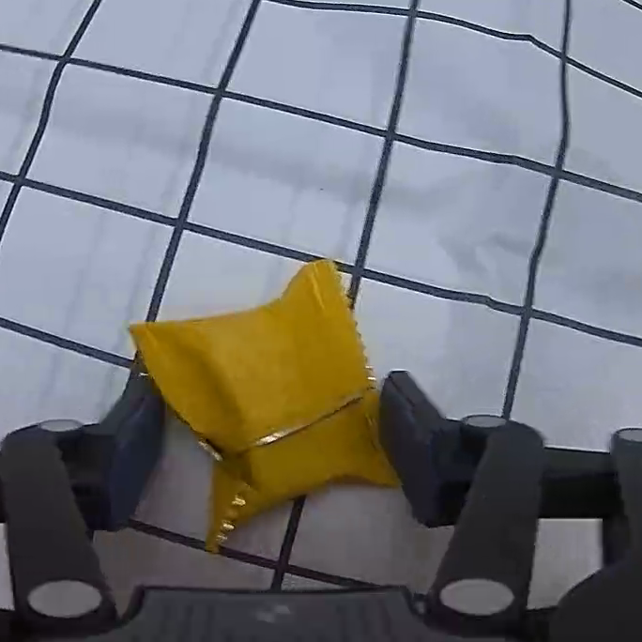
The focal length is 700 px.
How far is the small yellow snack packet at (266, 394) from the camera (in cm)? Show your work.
Real span ≈ 4.5 cm
Edge pixels: (237, 312), (302, 496)
Span in the image = √((302 - 237)² + (496 - 312)²) = 195 px
Depth = focal length · real span / span in the image = 700 · 4.5 / 195 = 16.2 cm
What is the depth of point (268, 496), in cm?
15.0
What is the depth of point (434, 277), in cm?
17.7
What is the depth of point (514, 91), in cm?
19.1
